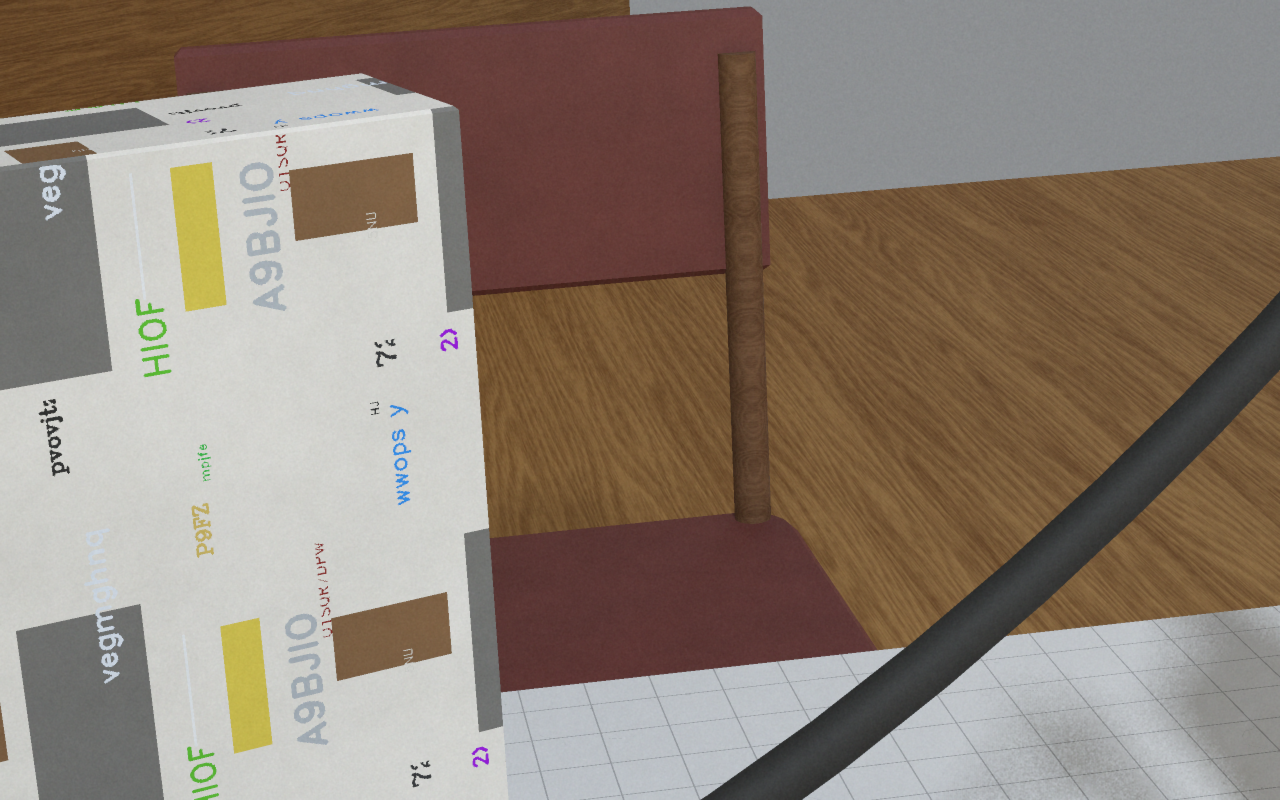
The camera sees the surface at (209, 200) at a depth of 457 mm.
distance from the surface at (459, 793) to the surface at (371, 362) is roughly 102 mm
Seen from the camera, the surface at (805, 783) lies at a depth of 364 mm.
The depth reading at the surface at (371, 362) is 481 mm.
